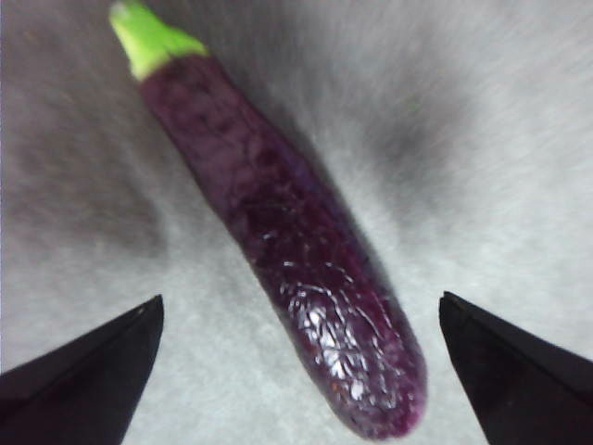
the eggplant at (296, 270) in-plane TCP correction:
0.002 m left, then 0.015 m up
the eggplant depth (from camera):
0.125 m
